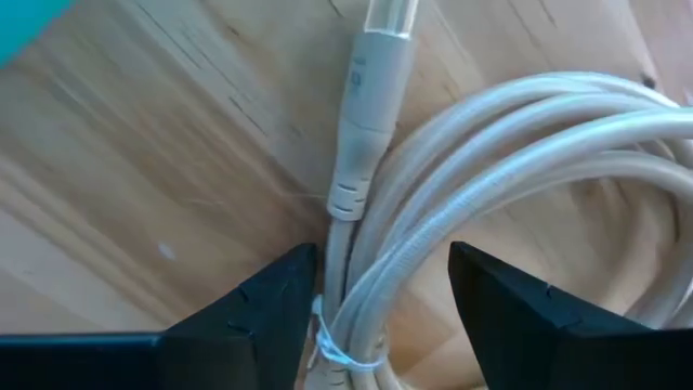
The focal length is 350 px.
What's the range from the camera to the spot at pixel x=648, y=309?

roughly 13.2 centimetres

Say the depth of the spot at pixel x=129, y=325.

roughly 10.2 centimetres

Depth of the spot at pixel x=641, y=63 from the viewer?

roughly 10.2 centimetres

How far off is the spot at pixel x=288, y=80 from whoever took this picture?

roughly 8.5 centimetres

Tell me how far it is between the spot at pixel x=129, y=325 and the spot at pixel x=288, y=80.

roughly 8.4 centimetres

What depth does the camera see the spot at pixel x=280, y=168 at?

roughly 9.3 centimetres

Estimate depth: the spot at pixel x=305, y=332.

roughly 9.3 centimetres

